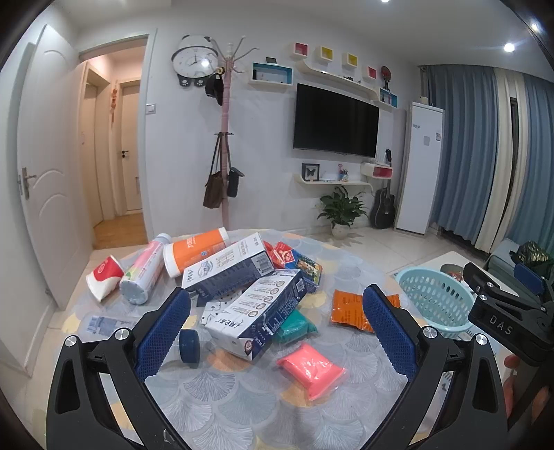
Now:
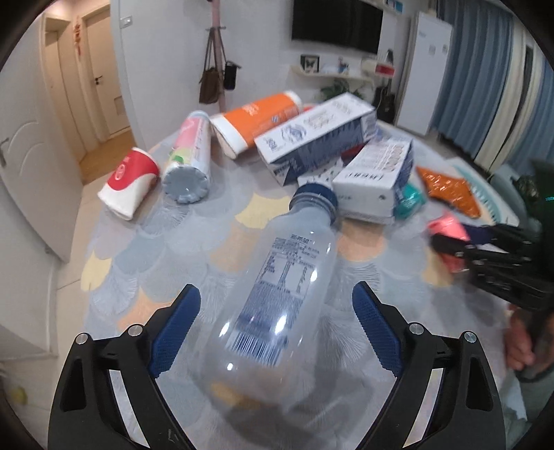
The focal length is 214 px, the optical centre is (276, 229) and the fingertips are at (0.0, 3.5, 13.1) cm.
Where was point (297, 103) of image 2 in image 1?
[225, 239]
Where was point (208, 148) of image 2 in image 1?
[154, 269]
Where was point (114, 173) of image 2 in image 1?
[99, 266]
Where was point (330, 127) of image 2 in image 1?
[226, 267]
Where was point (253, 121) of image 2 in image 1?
[188, 253]
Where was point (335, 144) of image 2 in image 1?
[235, 279]
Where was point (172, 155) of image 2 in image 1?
[128, 270]
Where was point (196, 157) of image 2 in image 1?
[140, 276]
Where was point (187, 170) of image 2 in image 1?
[132, 284]
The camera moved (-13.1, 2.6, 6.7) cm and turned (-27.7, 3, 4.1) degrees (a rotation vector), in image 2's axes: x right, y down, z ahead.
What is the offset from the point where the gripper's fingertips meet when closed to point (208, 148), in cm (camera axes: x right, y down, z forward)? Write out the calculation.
Match in image 1: (154, 269)
Lens distortion: too large to triangulate
Depth by eye ≈ 21.6 cm
Right of the camera ≈ -7.5 cm
Down from the camera ≈ -9.0 cm
Offset = (right, down, depth) - fingertips = (-7.5, -9.0, 21.6) - (0.0, 3.5, 13.1) = (-7.5, -12.5, 8.5) cm
Is that point where the fingertips would close? no
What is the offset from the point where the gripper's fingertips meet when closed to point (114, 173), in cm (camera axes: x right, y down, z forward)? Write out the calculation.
Match in image 1: (99, 266)
Lens distortion: too large to triangulate
Depth by eye ≈ 19.4 cm
Right of the camera ≈ -19.4 cm
Down from the camera ≈ -6.6 cm
Offset = (right, down, depth) - fingertips = (-19.4, -6.6, 19.4) - (0.0, 3.5, 13.1) = (-19.4, -10.1, 6.3) cm
Is that point where the fingertips would close? no
